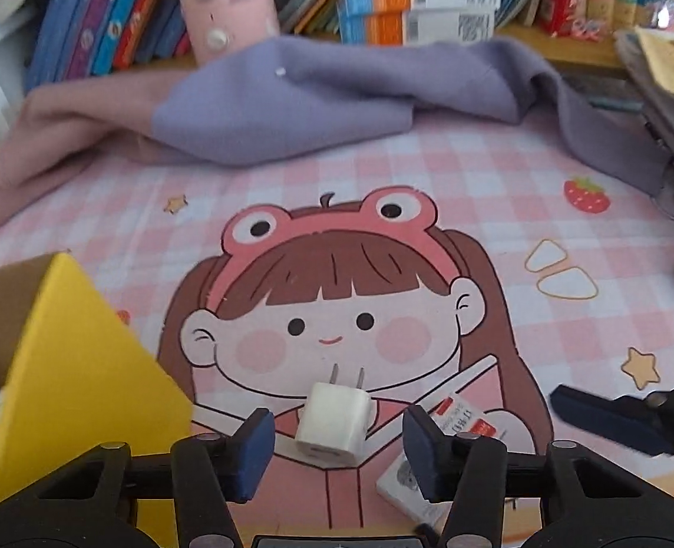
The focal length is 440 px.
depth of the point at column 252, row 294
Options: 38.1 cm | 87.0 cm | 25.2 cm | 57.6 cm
25.2 cm
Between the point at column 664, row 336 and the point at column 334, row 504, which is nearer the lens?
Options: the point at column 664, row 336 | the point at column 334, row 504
the point at column 334, row 504
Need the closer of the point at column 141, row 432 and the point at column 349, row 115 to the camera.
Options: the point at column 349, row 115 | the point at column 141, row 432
the point at column 141, row 432
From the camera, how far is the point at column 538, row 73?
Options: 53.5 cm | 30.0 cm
30.0 cm
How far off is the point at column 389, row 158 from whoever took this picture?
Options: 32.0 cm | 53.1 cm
32.0 cm
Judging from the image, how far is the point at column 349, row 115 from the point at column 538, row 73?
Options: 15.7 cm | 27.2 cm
15.7 cm
